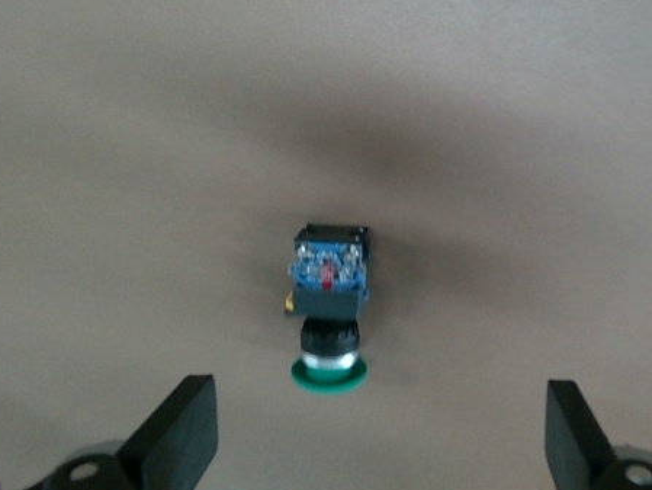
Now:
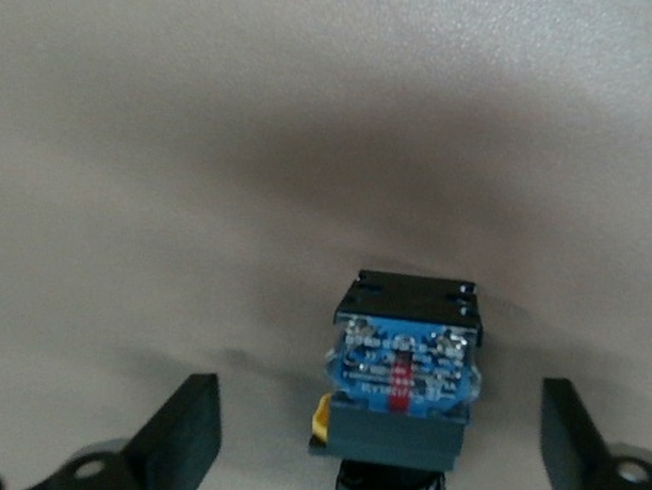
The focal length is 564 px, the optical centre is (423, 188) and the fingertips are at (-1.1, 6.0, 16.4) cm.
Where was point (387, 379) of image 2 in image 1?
[320, 274]
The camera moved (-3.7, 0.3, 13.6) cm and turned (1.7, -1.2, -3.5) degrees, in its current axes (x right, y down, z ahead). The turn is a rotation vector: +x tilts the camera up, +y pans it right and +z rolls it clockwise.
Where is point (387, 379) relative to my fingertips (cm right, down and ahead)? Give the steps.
In image 1: (320, 274)
Lens distortion: small
With the camera's turn undone = (320, 274) rotated by (-1.7, 1.2, 3.5) degrees = (326, 285)
Parallax in y = 285 - 379 = -94 px
Pixels from centre = 285 - 188 = 97 px
Depth = (focal length · move down - pixels from centre · move ahead) / parallax = (564 · 0.3 - 97 · 13.6) / (-94) = (169.2 - 1319.2) / (-94) = -1150 / (-94) = 12.2 cm
Right of the camera = (x - centre x) · depth / focal length = (387 - 423) · 12.2 / 564 = -0.8 cm
Down from the camera = (y - centre y) · depth / focal length = (379 - 188) · 12.2 / 564 = 4.1 cm
From the fingertips = (right, down, depth) - fingertips = (-0.8, 4.1, 12.2) - (-1.1, 6.0, 16.4) = (0.3, -1.9, -4.2) cm
If I closed now, would that point be between the fingertips? no
